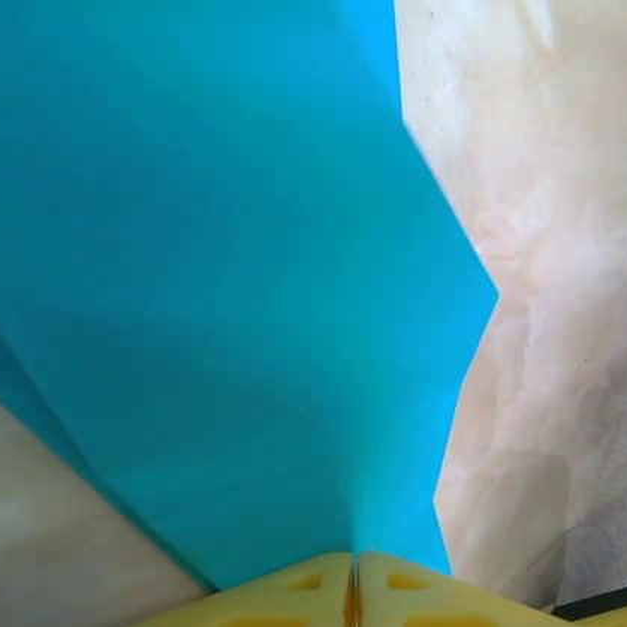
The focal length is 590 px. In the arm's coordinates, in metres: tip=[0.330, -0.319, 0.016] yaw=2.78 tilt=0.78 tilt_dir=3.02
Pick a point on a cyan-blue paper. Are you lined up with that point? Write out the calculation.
Cyan-blue paper: pixel (168, 220)
Spot straight below the gripper: (353, 578)
Gap right in the picture ~ -0.027 m
Gap up in the picture ~ 0.057 m
Picture right, in the arm's axes = (cos(yaw), sin(yaw)) = (cos(2.78), sin(2.78)) = (-0.935, 0.354)
Picture up, in the arm's axes = (-sin(yaw), cos(yaw)) = (-0.354, -0.935)
Move = gap right * picture right + gap up * picture up = -0.027 * (-0.935, 0.354) + 0.057 * (-0.354, -0.935) = (0.005, -0.063) m
Target = tip + move = (0.330, -0.319) + (0.005, -0.063) = (0.335, -0.382) m
Distance to move = sqrt(0.005**2 + (-0.063)**2) = 0.063 m
Lined up (within 0.02 m)? 0.063 >= 0.02, so no
